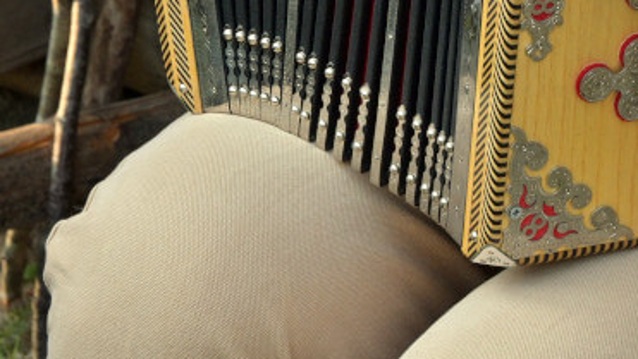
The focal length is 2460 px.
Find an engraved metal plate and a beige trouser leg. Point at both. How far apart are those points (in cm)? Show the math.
Engraved metal plate: at (551, 206), depth: about 97.5 cm
Beige trouser leg: at (243, 260), depth: about 102.2 cm
Offset across the image: about 13.0 cm
Depth offset = 102.2 - 97.5 = 4.7 cm
Distance = sqrt(offset across the image^2 + depth offset^2) = sqrt(13.0^2 + 4.7^2) = 13.8 cm
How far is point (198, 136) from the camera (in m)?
1.084
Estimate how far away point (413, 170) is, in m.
1.027
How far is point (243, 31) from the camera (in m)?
1.095
